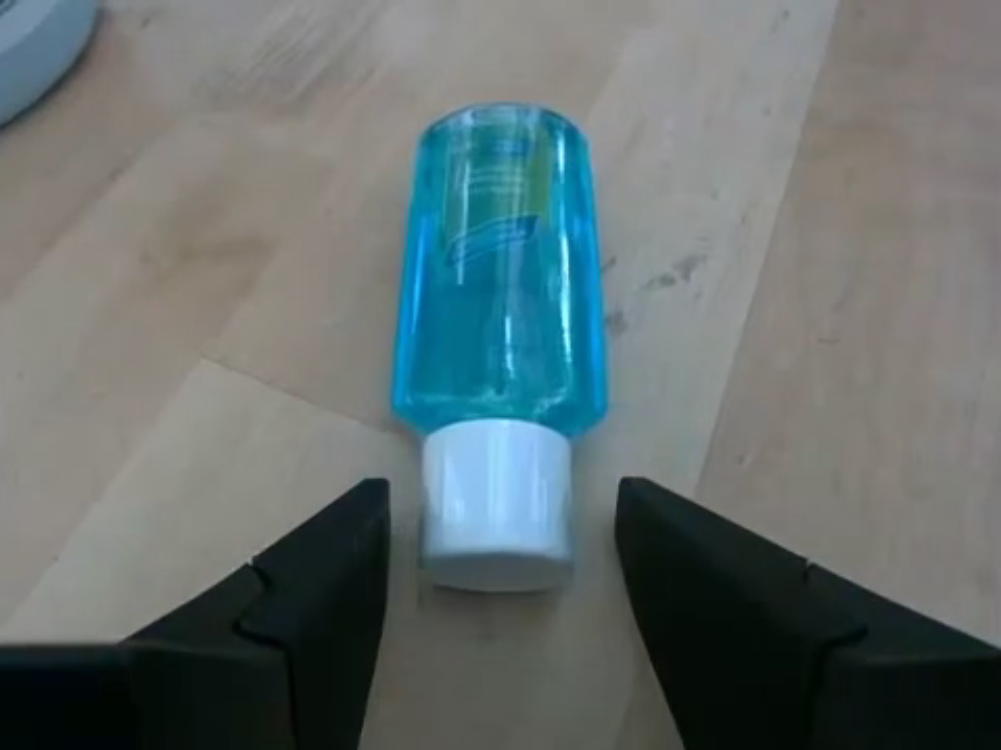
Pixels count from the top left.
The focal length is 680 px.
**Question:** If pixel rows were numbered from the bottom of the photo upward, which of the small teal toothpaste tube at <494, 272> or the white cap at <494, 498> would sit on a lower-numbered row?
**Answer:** the white cap

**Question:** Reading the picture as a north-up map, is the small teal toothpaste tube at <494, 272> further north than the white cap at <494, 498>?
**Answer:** yes

